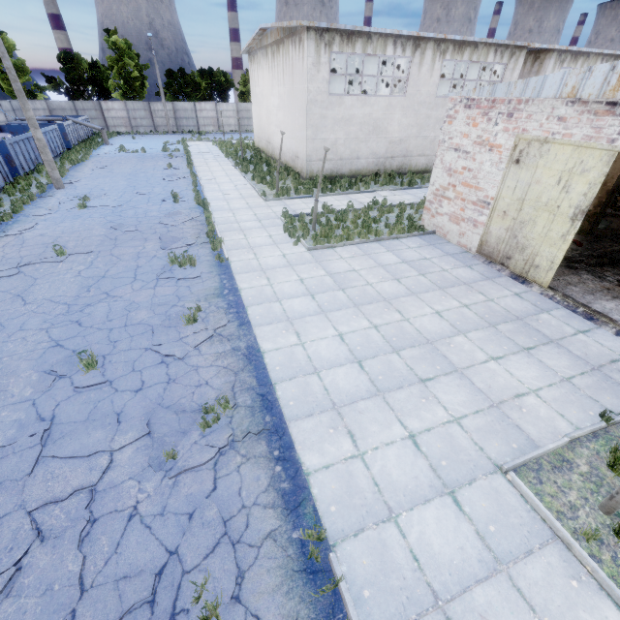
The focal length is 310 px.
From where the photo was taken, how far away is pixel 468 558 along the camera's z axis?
4.07 meters

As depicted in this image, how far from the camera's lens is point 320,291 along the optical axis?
9.53 metres

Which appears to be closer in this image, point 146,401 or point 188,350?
point 146,401

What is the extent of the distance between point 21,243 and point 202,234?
6763 mm

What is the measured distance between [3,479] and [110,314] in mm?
4404

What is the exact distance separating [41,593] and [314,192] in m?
19.0

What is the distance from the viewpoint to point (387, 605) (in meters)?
3.68

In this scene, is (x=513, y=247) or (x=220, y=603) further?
(x=513, y=247)

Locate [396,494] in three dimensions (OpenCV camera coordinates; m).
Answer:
(1.32, 2.80, 4.71)

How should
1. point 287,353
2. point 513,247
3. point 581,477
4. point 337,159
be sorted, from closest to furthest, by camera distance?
1. point 581,477
2. point 287,353
3. point 513,247
4. point 337,159

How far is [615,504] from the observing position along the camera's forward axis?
4371 mm

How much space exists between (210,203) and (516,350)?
50.5 feet

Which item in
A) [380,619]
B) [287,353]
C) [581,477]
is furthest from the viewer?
[287,353]

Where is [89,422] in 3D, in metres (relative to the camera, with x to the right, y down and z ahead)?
(-3.97, 2.03, 5.58)

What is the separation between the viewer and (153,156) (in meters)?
28.4

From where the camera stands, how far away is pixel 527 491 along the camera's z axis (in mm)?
4641

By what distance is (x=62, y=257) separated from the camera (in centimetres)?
1103

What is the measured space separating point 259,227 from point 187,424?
10187 mm

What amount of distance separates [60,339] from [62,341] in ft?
0.37

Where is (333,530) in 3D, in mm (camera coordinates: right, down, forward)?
(330, 3063, 4309)

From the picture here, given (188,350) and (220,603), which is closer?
(220,603)

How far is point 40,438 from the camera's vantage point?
17.2 feet

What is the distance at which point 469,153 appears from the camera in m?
11.4
